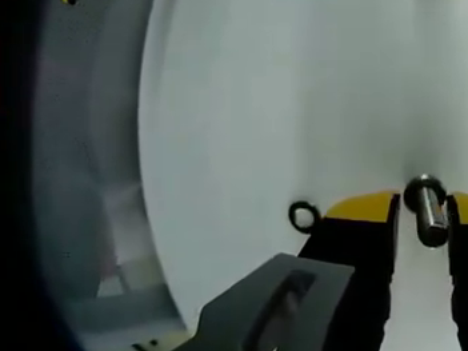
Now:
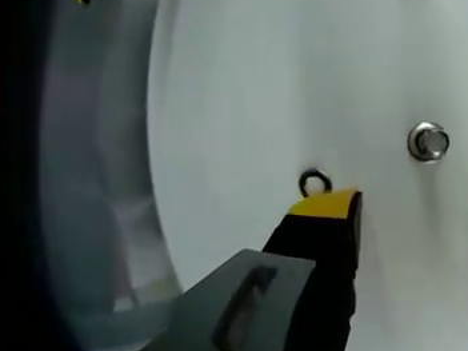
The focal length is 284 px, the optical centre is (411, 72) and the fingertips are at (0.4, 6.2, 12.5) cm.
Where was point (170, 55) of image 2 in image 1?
[167, 42]
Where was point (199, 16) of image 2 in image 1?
[196, 12]
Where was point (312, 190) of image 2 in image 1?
[301, 220]
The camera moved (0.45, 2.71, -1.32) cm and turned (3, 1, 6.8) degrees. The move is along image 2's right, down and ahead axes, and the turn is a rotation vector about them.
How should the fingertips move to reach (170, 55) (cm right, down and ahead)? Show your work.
Match in image 1: (167, 42)
Lens distortion: too large to triangulate
Depth ≈ 16.0 cm
Right of the camera ≈ -18.8 cm
Down from the camera ≈ -1.3 cm
From the fingertips = (right, down, depth) − fingertips = (-18.8, -1.3, 16.0) − (0.4, 6.2, 12.5) = (-19.2, -7.5, 3.5) cm
Would the fingertips close on that exact spot? no
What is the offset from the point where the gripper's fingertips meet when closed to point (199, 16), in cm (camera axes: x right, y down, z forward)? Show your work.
Match in image 1: (196, 12)
Lens distortion: too large to triangulate
Depth ≈ 16.7 cm
Right of the camera ≈ -16.0 cm
Down from the camera ≈ -4.2 cm
From the fingertips = (right, down, depth) − fingertips = (-16.0, -4.2, 16.7) − (0.4, 6.2, 12.5) = (-16.4, -10.4, 4.2) cm
Would the fingertips close on that exact spot? no
